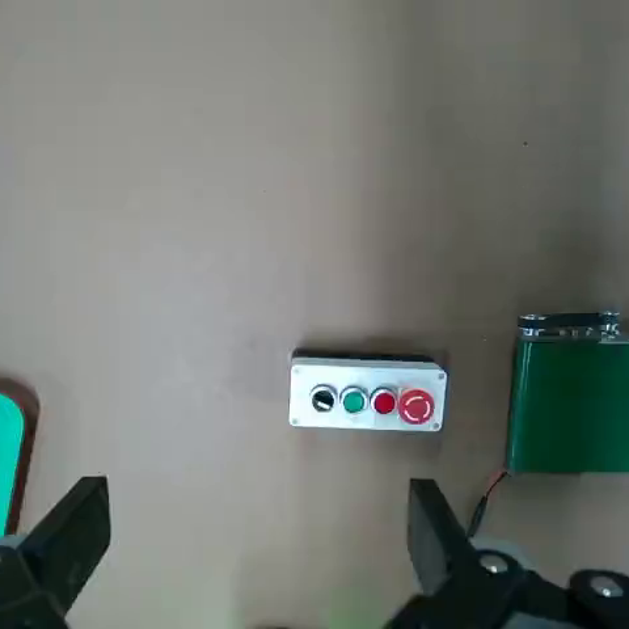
is there a control box here -> Yes
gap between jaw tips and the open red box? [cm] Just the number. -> Not in frame
